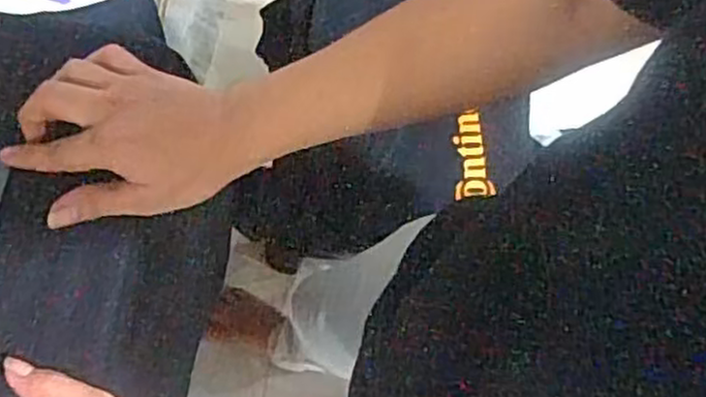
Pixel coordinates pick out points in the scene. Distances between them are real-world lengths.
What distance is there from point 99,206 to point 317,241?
1.866 feet

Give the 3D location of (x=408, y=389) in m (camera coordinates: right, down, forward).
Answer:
(0.037, 0.135, 0.559)

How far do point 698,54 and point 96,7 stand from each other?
50.9 cm

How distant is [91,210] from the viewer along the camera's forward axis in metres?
0.471

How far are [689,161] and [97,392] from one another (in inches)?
14.33

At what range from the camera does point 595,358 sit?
49.8 cm

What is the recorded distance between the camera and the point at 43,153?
475 mm

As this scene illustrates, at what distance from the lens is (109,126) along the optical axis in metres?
0.465

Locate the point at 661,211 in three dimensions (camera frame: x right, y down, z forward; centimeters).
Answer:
(17.8, 0.5, 45.2)

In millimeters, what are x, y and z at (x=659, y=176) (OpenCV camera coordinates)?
(176, -15, 446)

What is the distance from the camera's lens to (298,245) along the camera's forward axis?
1.029 meters

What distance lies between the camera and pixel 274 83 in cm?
48.3

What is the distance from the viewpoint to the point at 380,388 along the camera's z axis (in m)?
0.570

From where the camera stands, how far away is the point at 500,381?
0.532 meters

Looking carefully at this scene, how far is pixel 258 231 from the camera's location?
1030 millimetres
